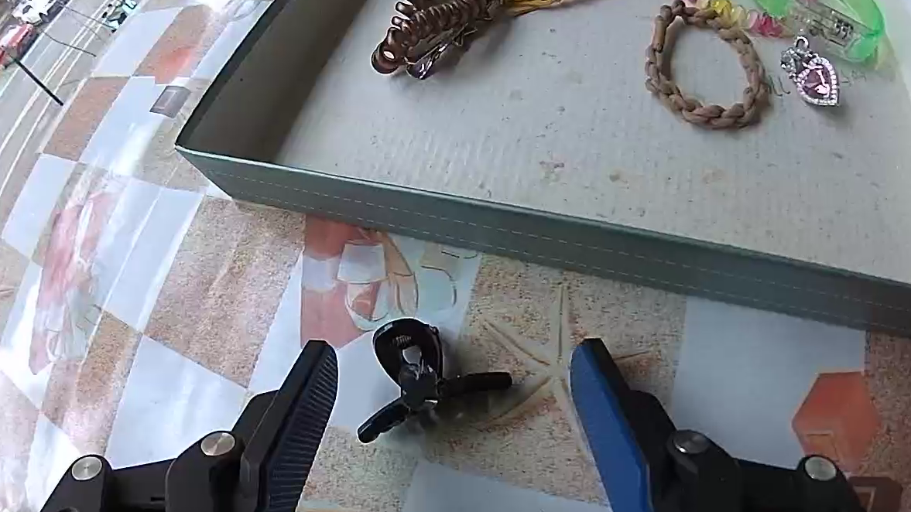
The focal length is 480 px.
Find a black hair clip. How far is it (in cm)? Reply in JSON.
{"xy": [410, 353], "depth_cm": 12.0}
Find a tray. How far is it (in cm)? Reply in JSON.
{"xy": [861, 213], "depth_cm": 11.6}
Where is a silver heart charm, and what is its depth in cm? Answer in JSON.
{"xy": [810, 70], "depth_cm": 13.0}
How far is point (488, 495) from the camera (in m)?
0.11
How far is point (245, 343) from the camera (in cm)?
15.2
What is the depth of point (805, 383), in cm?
10.4
